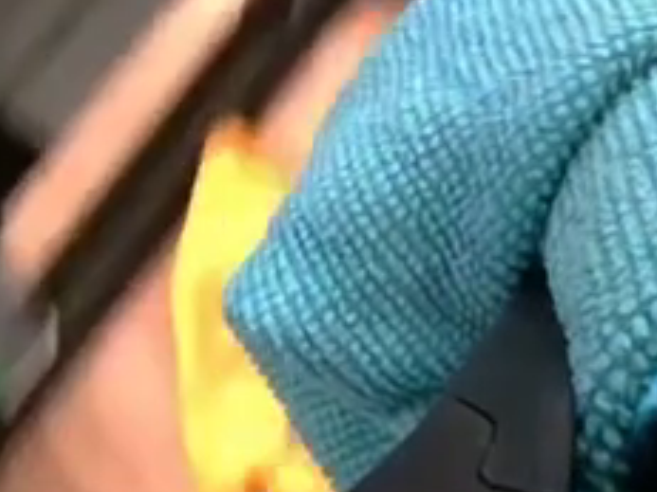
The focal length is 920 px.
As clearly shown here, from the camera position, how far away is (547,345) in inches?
3.29

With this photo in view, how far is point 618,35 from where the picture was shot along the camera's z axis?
90mm

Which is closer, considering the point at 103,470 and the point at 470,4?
the point at 470,4

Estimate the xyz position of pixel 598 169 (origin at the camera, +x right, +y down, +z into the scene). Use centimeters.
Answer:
(2.7, -0.7, 8.8)

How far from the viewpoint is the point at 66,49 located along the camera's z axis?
273.3 cm

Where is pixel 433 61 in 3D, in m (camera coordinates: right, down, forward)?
(0.013, -0.022, 0.108)

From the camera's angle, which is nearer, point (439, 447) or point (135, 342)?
point (439, 447)

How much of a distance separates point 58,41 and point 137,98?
224.0 cm

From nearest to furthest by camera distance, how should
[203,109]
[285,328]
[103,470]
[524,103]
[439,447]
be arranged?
[439,447], [524,103], [285,328], [103,470], [203,109]

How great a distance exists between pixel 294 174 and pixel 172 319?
4.34 inches

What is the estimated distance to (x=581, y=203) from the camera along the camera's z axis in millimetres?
88

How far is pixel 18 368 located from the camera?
0.606m

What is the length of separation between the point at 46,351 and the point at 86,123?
20.4cm

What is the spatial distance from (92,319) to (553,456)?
0.571m

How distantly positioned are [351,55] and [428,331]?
1.623 ft

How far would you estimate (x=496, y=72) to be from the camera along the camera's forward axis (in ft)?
0.327

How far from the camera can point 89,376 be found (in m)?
0.596

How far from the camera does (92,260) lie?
2.075 ft

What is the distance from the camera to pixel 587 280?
0.083 metres

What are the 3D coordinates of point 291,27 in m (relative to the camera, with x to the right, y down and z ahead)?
(-0.023, -0.147, 0.621)

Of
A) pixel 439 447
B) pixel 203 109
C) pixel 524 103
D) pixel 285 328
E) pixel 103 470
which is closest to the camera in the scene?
pixel 439 447

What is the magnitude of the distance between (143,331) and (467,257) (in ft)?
1.648

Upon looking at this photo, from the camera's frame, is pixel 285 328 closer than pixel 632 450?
No
